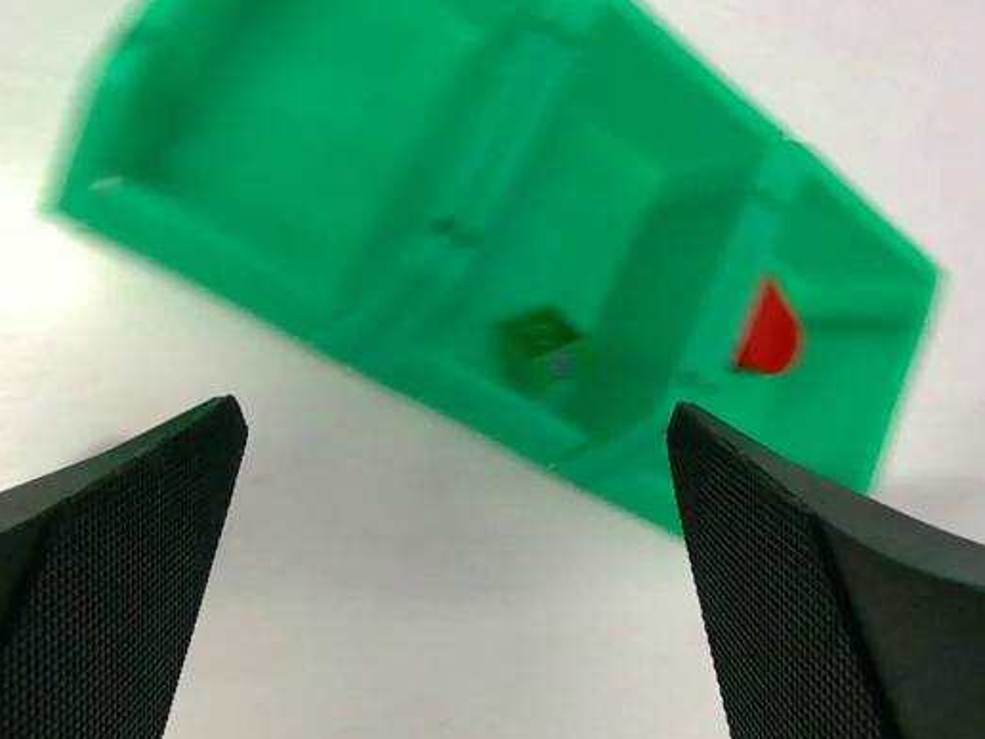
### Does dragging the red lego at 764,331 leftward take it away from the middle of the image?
No.

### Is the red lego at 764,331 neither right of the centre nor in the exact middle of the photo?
No.

